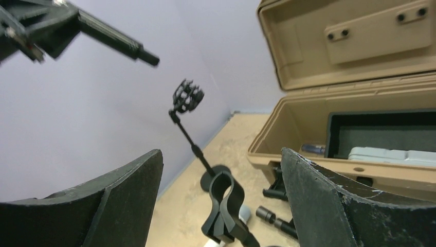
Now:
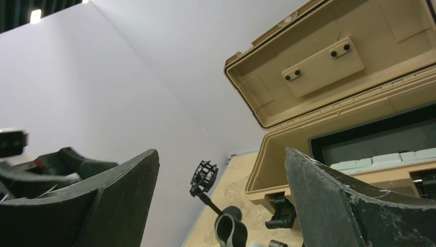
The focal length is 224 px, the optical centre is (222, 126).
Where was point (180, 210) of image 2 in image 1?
[171, 153]
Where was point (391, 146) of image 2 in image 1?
[422, 143]
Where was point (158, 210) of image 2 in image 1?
[149, 148]
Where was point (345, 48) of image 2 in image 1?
[419, 13]
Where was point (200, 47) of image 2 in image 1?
out of view
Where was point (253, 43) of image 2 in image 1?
out of view
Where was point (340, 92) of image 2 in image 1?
[386, 69]
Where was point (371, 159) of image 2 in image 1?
[406, 153]
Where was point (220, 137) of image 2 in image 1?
[228, 89]
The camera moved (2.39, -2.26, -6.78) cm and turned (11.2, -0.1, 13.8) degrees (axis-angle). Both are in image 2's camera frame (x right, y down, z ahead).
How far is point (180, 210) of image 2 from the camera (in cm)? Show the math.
Same point in image 1: (171, 153)
Lens distortion: small
Corrected for the turn = (171, 153) rotated by (-11.2, 0.1, -13.8) degrees = (183, 211)
Disparity in x = 183 − 180 = 3 px, too small to triangulate
Estimated depth ≈ 92.9 cm
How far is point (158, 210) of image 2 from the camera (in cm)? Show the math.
Same point in image 1: (149, 148)
Lens distortion: small
Corrected for the turn = (149, 148) rotated by (-11.2, 0.1, -13.8) degrees = (159, 211)
Disparity in x = 159 − 158 = 1 px, too small to triangulate
Estimated depth ≈ 87.3 cm
